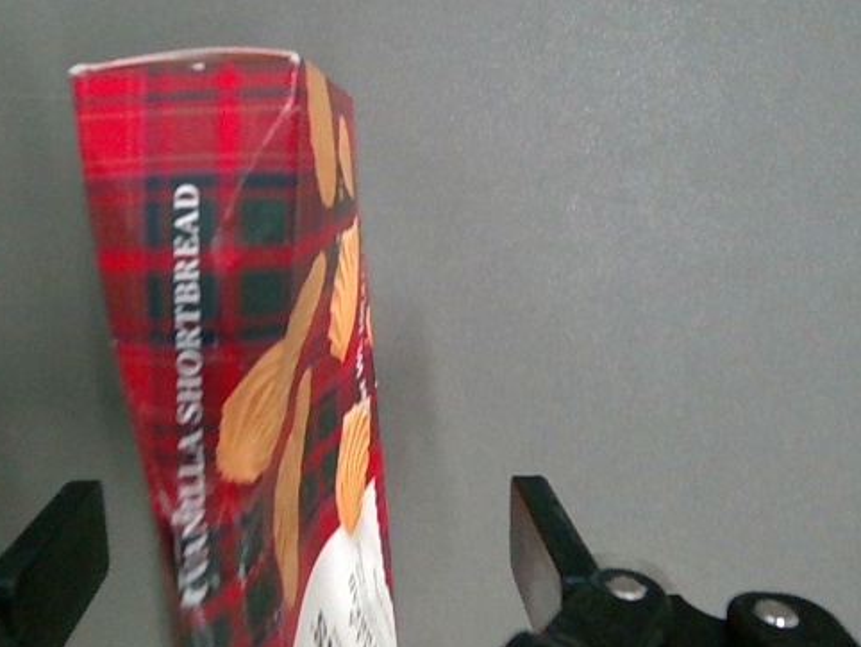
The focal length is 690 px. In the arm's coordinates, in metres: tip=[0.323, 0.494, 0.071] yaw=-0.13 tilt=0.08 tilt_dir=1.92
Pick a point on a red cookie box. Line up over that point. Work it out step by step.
Red cookie box: pixel (258, 415)
Going straight down, the gripper lands at: (302, 485)
Offset right in the image: about -0.004 m
Offset up in the image: about 0.029 m
Image right, in the arm's axes = (cos(yaw), sin(yaw)) = (cos(-0.13), sin(-0.13)) = (0.992, -0.130)
Image up, in the arm's axes = (-sin(yaw), cos(yaw)) = (0.130, 0.992)
Move = offset right * image right + offset up * image up = -0.004 * (0.992, -0.130) + 0.029 * (0.130, 0.992) = (0.000, 0.029) m
New position = tip + move = (0.323, 0.494) + (0.000, 0.029) = (0.323, 0.523) m
Distance to move = sqrt(0.000^2 + 0.029^2) = 0.029 m
Lined up already (within 0.02 m)? 0.029 >= 0.02, so no
